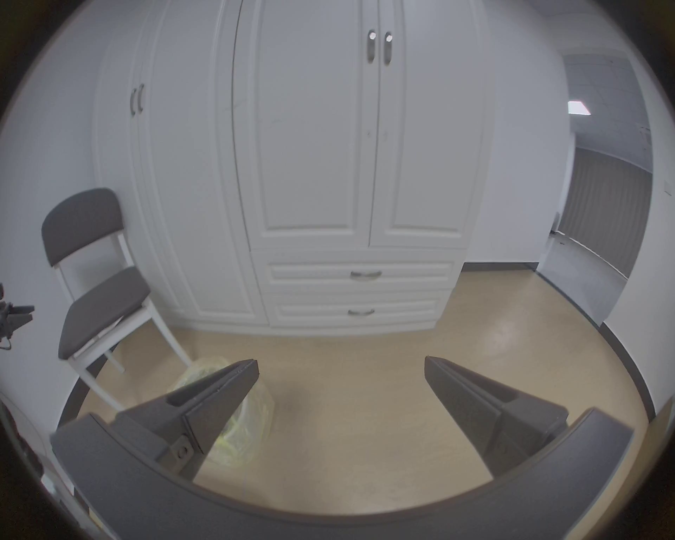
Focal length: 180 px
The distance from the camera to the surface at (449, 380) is 7 centimeters.
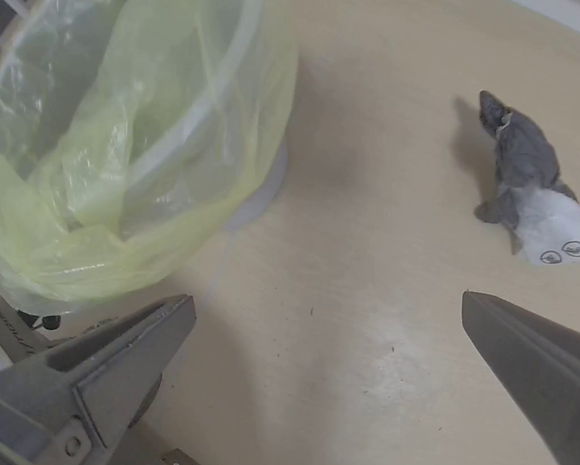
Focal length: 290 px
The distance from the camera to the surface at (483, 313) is 8 centimeters.
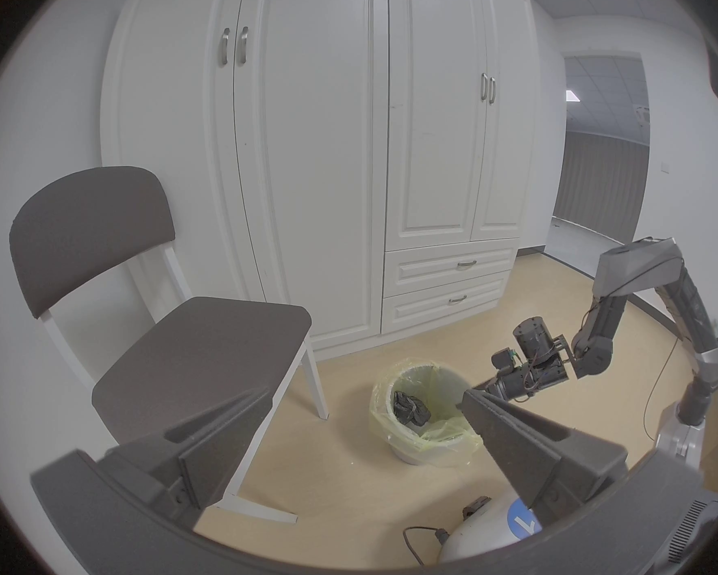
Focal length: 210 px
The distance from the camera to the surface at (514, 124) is 59 centimeters.
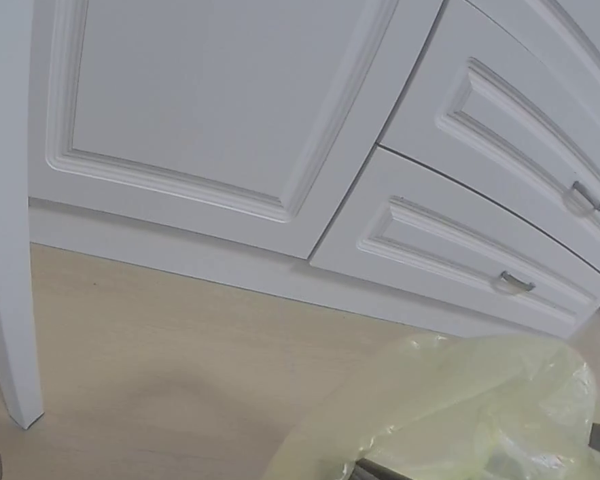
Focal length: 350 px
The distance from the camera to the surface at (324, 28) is 33 centimeters.
